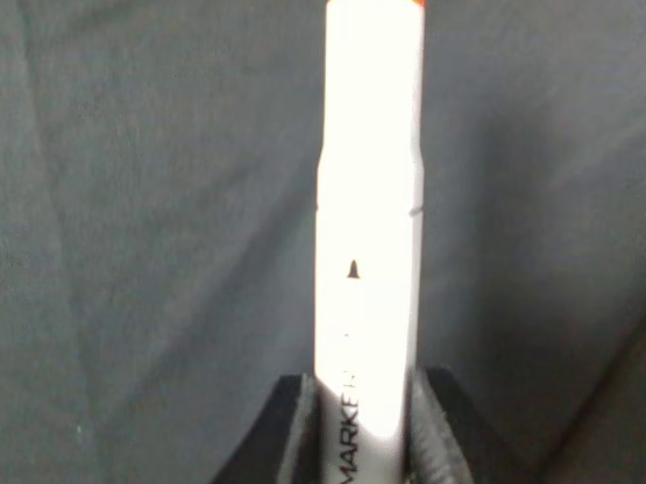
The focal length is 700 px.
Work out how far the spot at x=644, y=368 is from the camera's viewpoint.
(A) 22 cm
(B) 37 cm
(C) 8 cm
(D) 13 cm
(A)
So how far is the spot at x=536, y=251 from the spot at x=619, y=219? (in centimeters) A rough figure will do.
3 cm
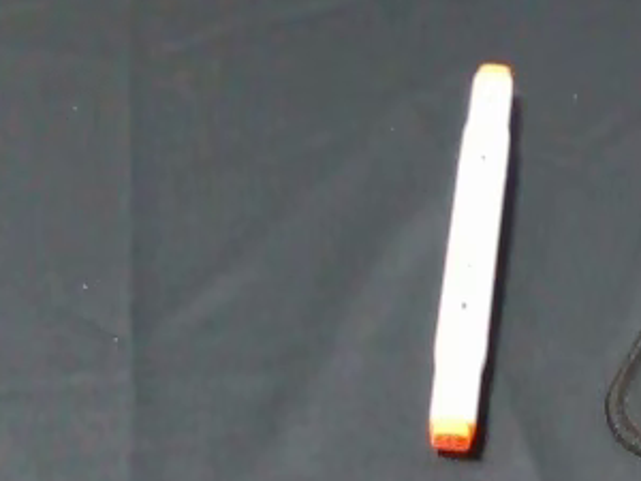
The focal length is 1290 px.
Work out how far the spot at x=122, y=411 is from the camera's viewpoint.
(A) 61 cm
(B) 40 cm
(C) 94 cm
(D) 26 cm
(B)
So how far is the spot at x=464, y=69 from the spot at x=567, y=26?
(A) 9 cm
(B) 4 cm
(B)
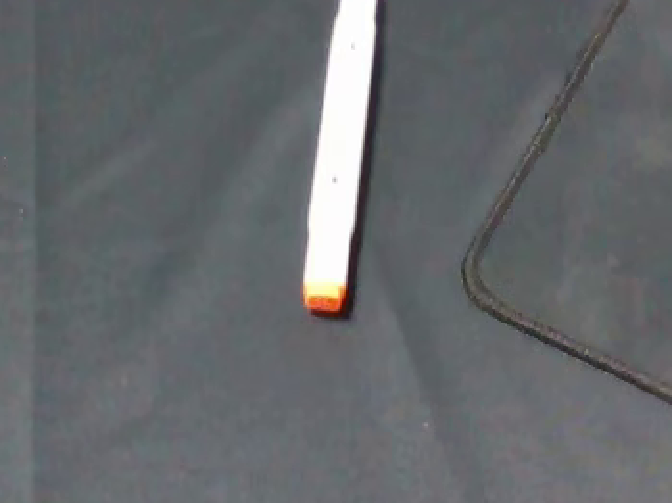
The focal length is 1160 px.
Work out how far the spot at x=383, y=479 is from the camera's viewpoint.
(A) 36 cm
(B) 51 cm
(A)
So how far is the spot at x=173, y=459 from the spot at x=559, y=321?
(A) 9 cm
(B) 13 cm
(B)
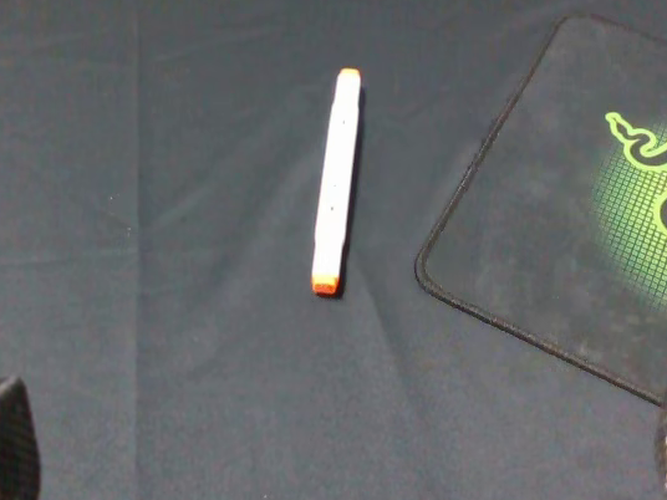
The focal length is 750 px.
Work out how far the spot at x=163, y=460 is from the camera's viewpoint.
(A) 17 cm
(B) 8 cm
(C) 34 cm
(C)
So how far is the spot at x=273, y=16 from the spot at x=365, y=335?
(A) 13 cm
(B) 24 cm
(B)
